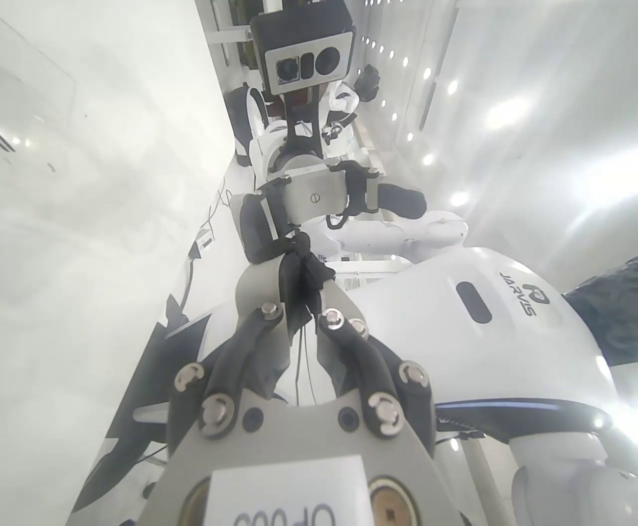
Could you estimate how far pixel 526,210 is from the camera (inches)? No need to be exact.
136 in.
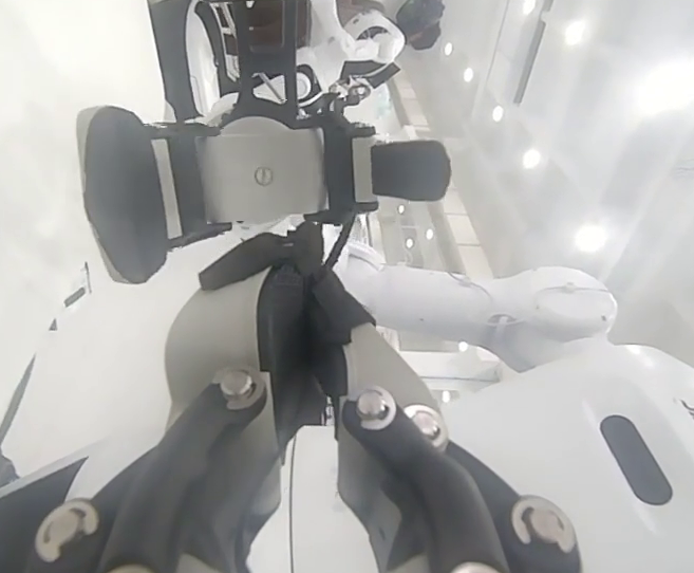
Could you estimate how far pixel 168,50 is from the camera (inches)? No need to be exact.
83 in.
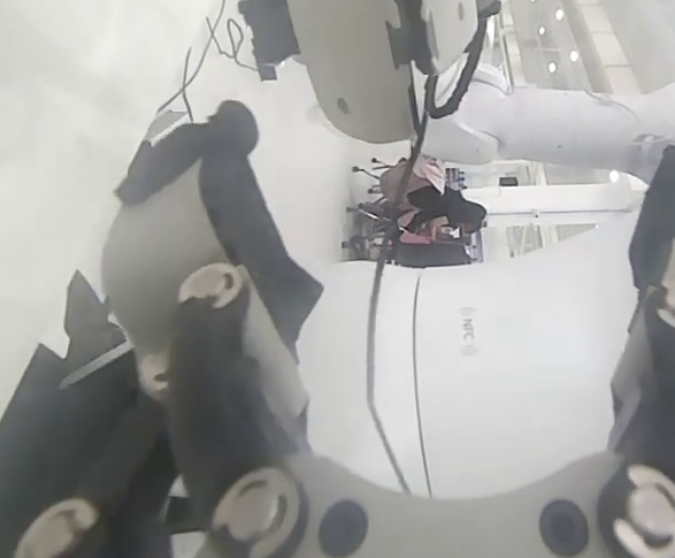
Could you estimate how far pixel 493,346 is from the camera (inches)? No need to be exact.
15 in.
